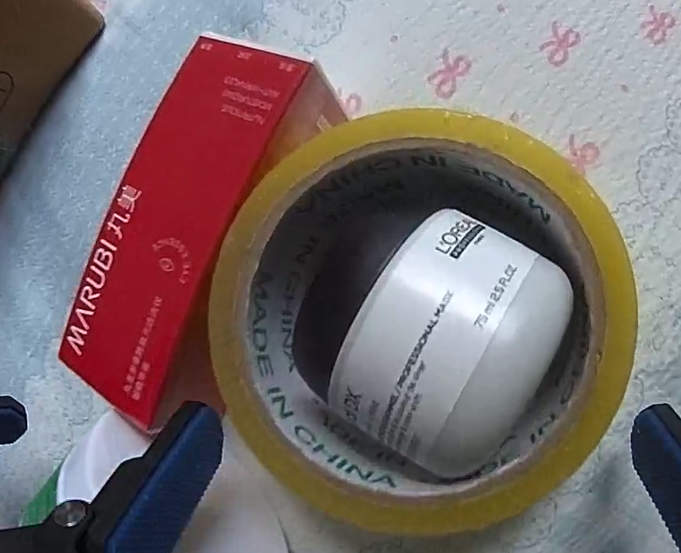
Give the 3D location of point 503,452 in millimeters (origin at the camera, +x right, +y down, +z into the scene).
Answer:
(32, 37, 92)

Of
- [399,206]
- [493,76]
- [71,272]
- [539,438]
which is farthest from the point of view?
[71,272]

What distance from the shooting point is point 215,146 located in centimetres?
11.4

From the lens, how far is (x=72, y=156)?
0.19 m

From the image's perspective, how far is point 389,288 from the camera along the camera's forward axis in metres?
0.10

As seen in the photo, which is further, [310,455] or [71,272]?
[71,272]

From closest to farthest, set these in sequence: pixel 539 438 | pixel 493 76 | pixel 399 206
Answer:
pixel 539 438, pixel 399 206, pixel 493 76

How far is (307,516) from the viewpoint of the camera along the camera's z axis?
142 millimetres

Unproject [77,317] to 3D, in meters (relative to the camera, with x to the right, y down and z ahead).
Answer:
(-0.073, 0.011, 0.119)

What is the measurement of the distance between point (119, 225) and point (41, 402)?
116 mm

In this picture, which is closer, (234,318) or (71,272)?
(234,318)

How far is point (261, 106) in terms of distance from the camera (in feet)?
0.37

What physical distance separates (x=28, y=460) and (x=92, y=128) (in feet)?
0.49

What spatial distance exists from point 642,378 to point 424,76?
0.376ft

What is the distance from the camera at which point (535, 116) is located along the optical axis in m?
0.13

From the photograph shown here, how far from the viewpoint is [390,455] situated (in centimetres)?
10.7

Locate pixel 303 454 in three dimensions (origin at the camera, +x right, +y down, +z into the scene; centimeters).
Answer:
(-0.9, 3.9, 10.2)

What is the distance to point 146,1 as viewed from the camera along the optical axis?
7.38 inches

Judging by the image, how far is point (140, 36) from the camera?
0.18 meters

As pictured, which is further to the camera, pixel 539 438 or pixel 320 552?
pixel 320 552

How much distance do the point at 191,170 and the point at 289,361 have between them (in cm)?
5.2

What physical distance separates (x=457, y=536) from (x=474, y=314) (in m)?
0.08

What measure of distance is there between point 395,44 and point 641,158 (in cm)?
8.8
